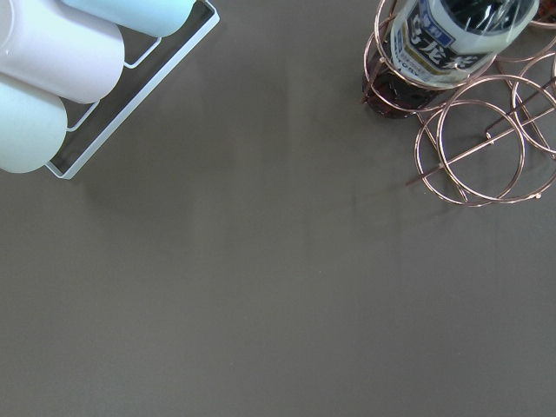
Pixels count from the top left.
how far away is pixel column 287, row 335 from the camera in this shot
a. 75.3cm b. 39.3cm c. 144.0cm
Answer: b
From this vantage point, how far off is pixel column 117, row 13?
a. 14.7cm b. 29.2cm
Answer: b
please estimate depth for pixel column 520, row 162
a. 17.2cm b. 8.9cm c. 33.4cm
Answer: c
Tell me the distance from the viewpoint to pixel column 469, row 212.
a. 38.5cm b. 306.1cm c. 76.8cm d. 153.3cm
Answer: a
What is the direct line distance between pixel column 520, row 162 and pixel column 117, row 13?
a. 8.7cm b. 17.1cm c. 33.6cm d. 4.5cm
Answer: c
